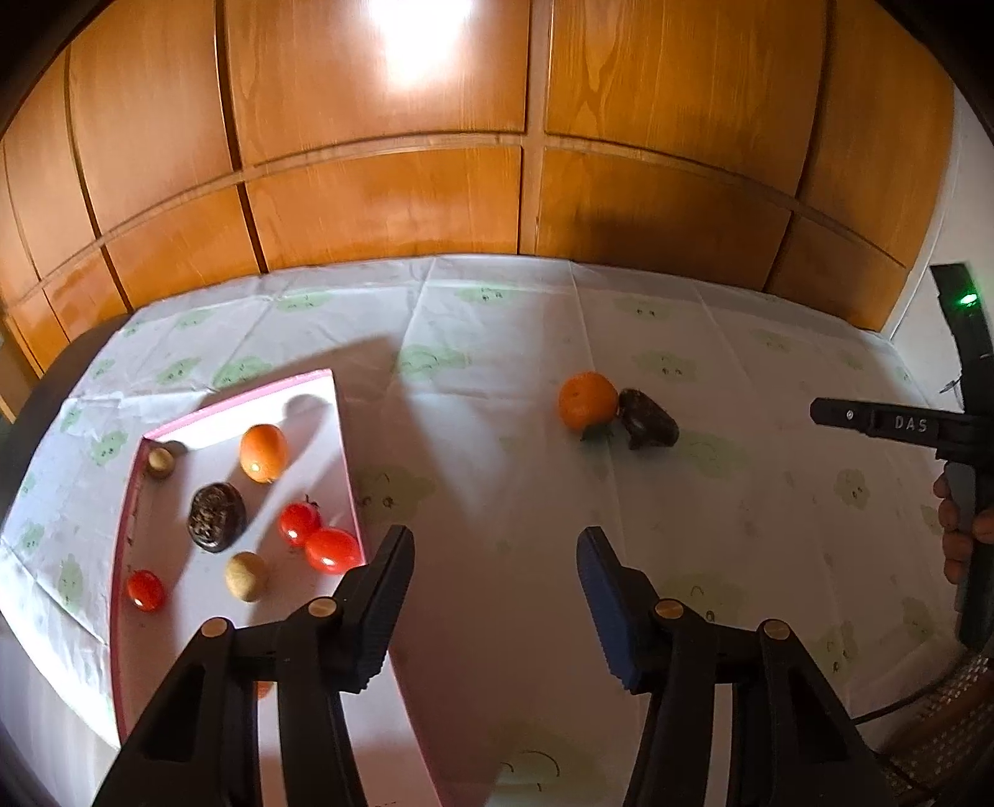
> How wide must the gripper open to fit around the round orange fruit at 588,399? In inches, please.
Close to 1.6 inches.
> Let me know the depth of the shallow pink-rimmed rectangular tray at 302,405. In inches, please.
The camera is 10.2 inches from the shallow pink-rimmed rectangular tray at 302,405.
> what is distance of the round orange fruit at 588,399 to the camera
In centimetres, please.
Looks like 24.0 centimetres.
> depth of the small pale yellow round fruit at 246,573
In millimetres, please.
Maybe 161 millimetres.
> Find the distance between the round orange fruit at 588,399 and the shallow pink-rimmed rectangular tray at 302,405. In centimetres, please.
~20.5 centimetres
